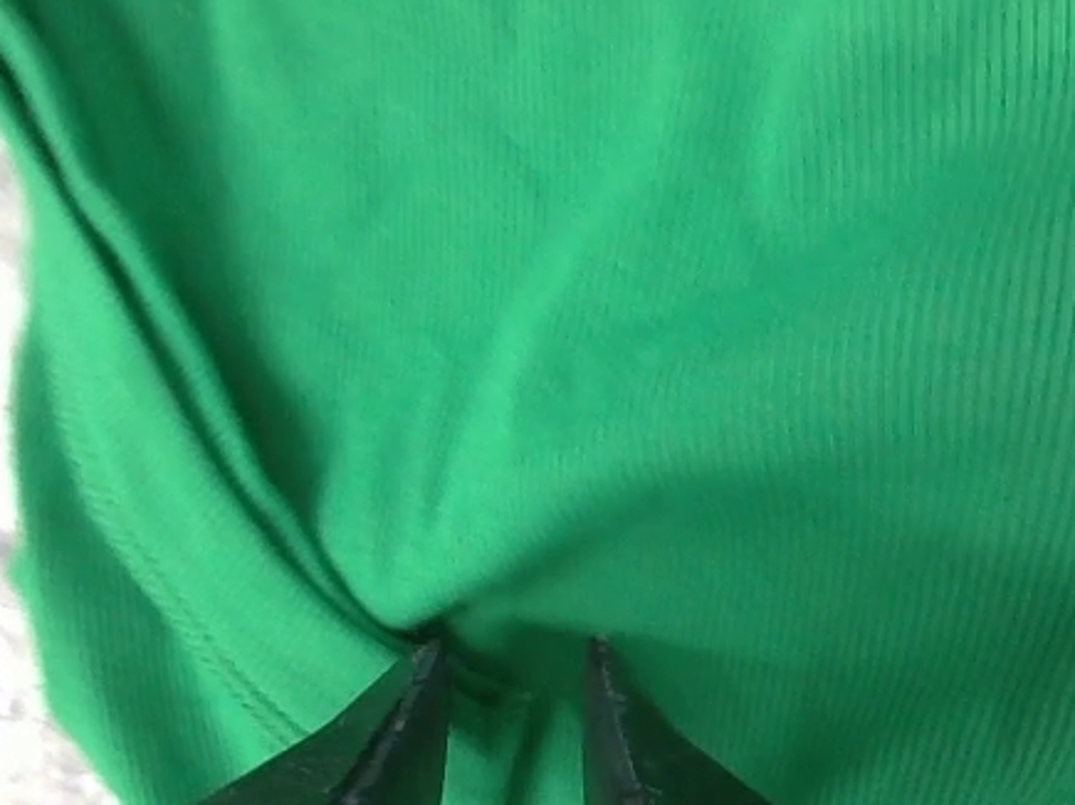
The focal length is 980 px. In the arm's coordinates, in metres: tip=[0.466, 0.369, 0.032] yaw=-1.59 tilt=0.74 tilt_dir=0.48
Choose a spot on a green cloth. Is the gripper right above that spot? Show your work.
Green cloth: at (809, 329)
Spot straight below the gripper: (511, 668)
Error right in the picture ≈ 0.042 m
Error up in the picture ≈ 0.051 m
Picture right, in the arm's axes = (cos(yaw), sin(yaw)) = (cos(-1.59), sin(-1.59)) = (-0.019, -1.000)
Picture up, in the arm's axes = (-sin(yaw), cos(yaw)) = (1.000, -0.019)
Move = error right × picture right + error up × picture up = 0.042 × (-0.019, -1.000) + 0.051 × (1.000, -0.019) = (0.050, -0.043) m
Goal = tip + move = (0.466, 0.369) + (0.050, -0.043) = (0.516, 0.326) m
Length of the move = √(0.050² + (-0.043)²) = 0.066 m
Lined up (within 0.02 m)? 0.066 ≥ 0.02, so no
